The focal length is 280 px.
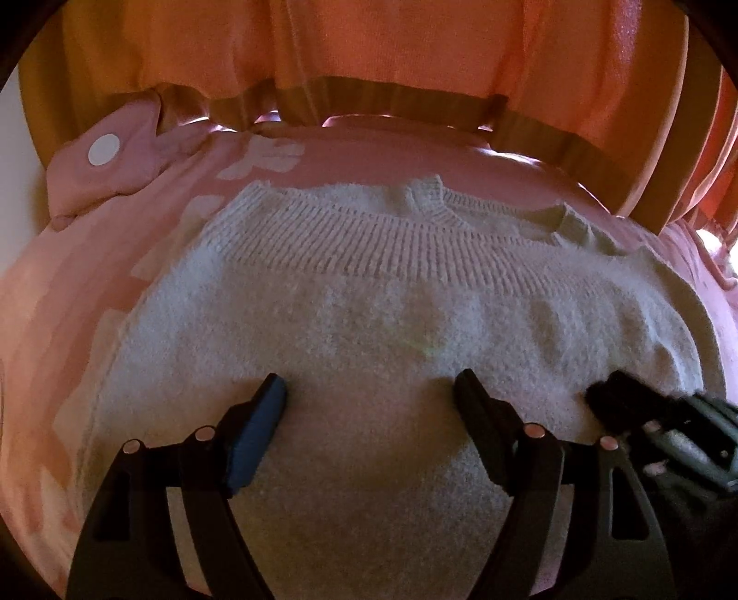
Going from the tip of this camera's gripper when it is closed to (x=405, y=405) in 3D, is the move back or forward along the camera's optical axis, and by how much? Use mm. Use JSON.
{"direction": "back", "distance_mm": 24}

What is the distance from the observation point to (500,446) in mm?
69

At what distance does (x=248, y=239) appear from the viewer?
156mm

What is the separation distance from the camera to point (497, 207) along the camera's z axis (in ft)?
0.78

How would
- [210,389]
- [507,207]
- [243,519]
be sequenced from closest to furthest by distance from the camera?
[243,519]
[210,389]
[507,207]

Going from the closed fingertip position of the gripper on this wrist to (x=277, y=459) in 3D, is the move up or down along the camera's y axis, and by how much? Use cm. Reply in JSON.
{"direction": "down", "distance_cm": 2.5}

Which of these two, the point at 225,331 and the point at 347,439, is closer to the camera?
the point at 347,439

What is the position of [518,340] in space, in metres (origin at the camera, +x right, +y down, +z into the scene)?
(0.076, 0.020, 0.128)

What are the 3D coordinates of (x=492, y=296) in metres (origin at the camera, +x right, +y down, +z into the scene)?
(0.067, -0.002, 0.142)

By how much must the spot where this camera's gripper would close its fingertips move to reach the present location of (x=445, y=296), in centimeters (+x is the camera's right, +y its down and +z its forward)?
(3.9, -3.7, 0.9)

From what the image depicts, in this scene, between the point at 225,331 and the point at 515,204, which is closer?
the point at 225,331

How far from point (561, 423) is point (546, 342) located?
0.04m

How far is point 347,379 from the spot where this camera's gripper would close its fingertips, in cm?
2.0

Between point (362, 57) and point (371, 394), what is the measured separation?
14.66 inches

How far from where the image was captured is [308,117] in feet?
1.08

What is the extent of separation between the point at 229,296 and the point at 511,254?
0.17m

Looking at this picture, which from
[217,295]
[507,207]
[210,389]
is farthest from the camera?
[507,207]

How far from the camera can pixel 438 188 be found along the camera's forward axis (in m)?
0.23

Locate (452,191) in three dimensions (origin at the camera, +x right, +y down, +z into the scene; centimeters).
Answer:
(7.9, -10.3, 24.5)

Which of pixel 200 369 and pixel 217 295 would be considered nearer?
pixel 200 369

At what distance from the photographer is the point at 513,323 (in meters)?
0.13

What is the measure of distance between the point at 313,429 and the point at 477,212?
0.21 m

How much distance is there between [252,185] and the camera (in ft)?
0.61

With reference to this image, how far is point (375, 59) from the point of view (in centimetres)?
25.9

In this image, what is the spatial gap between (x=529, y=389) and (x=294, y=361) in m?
0.11

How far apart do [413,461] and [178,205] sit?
0.29m

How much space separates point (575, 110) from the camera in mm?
245
